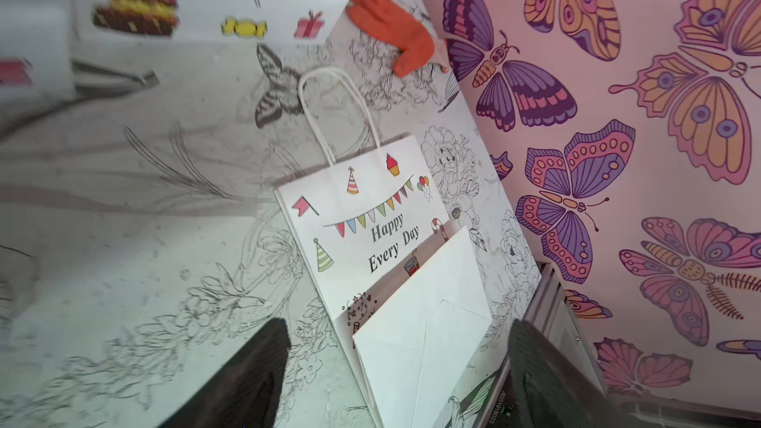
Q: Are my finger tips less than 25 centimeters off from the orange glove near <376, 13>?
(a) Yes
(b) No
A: (b) No
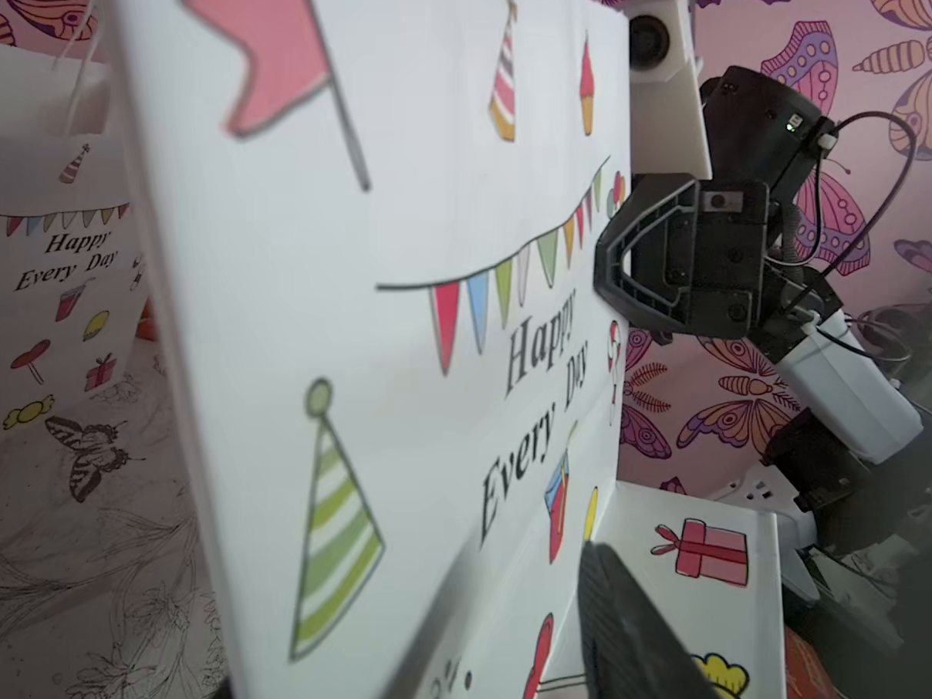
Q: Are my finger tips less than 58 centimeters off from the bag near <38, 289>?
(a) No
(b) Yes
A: (b) Yes
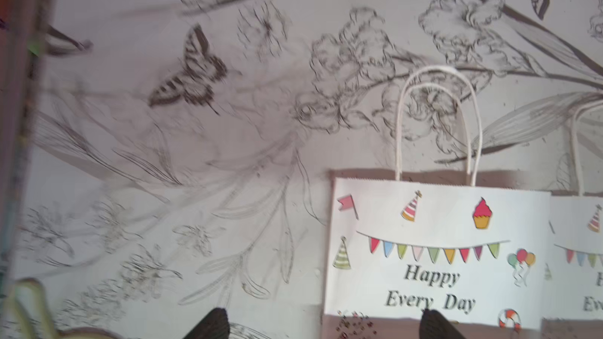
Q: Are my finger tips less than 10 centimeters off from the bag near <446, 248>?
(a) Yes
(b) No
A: (b) No
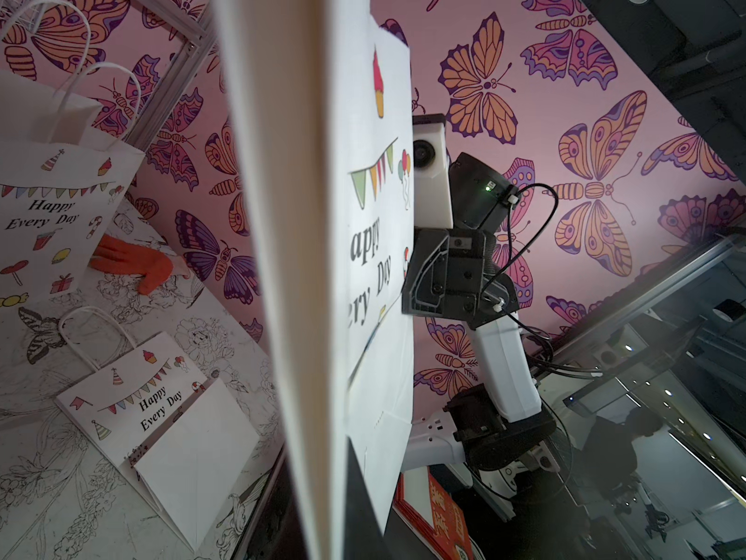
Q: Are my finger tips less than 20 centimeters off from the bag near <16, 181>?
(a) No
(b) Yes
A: (a) No
